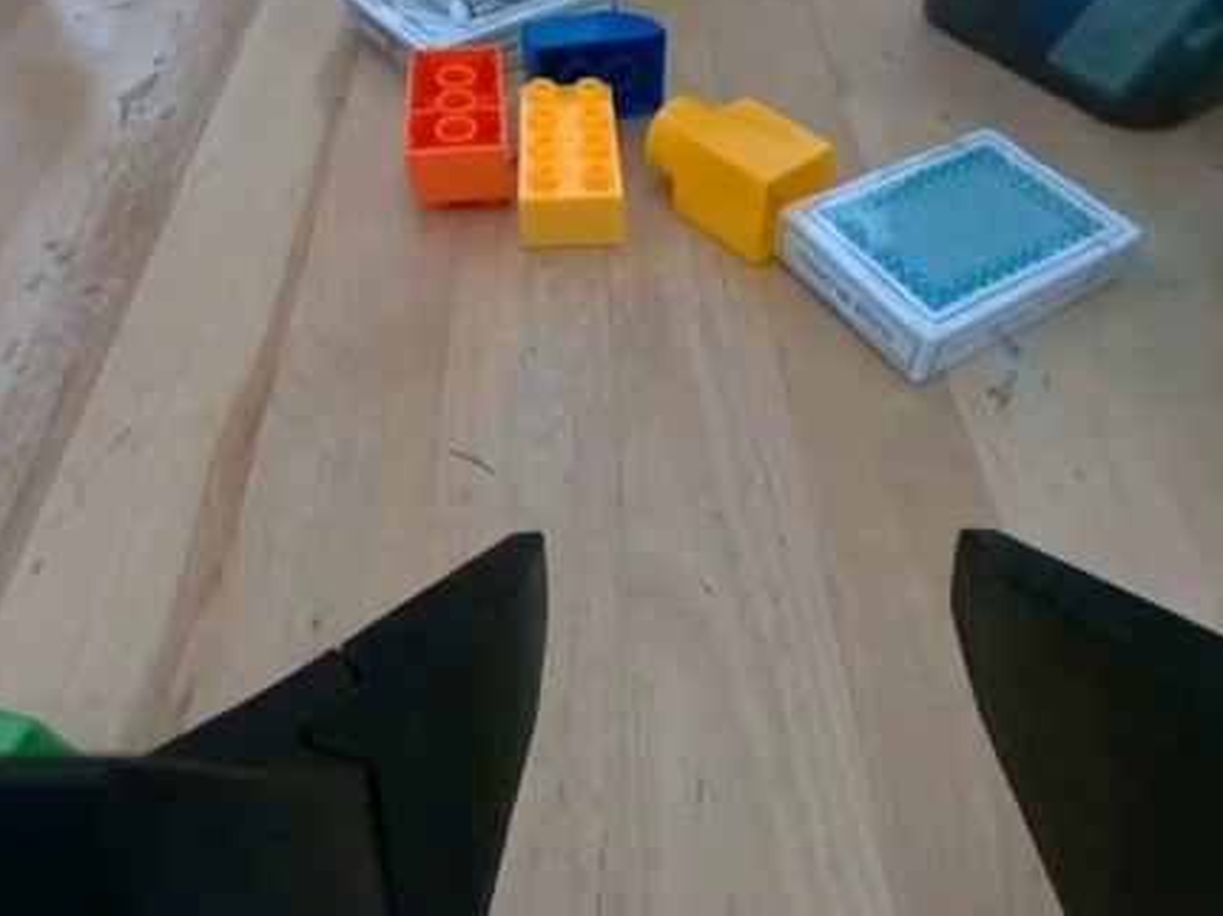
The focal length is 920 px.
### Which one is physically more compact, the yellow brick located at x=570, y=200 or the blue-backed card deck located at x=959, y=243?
yellow brick

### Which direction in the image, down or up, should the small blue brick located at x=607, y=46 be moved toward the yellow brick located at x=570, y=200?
down

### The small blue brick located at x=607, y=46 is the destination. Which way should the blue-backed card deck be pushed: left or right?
left

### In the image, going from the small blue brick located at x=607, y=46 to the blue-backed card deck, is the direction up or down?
down

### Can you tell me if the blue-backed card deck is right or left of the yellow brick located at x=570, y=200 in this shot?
right

